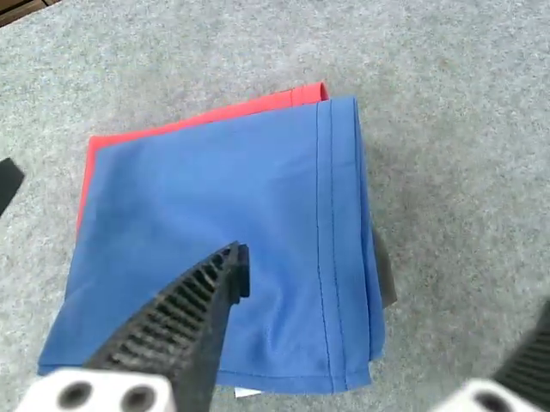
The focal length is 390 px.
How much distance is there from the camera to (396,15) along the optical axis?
1.056ft

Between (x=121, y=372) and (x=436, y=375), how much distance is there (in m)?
0.235

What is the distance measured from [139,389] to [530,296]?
0.272m

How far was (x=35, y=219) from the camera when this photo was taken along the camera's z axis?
0.304m

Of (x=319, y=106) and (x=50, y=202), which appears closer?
(x=319, y=106)

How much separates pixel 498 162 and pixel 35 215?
0.350 m

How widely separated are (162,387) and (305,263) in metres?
0.122

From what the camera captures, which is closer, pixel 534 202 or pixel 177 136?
pixel 177 136

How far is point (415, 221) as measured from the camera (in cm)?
27.9

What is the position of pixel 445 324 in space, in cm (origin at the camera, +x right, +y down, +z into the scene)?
(11.6, 8.1, 26.0)

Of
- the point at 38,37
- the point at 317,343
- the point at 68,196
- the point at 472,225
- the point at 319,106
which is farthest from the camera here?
the point at 38,37

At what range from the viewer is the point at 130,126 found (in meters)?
0.318

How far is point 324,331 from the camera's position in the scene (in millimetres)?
179

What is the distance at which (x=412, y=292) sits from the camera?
0.875 ft

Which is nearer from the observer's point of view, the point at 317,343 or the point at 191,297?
the point at 191,297

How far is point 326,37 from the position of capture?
322mm

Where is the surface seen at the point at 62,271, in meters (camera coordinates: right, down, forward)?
(-0.154, 0.051, 0.291)

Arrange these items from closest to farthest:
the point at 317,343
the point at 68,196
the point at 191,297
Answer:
the point at 191,297 < the point at 317,343 < the point at 68,196

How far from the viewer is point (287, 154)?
0.680 ft

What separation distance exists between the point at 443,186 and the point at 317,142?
0.129m

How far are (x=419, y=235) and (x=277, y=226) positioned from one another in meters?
0.128

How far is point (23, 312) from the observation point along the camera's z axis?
0.935 feet

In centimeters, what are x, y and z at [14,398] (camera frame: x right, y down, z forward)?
(-17.8, 13.6, 26.9)
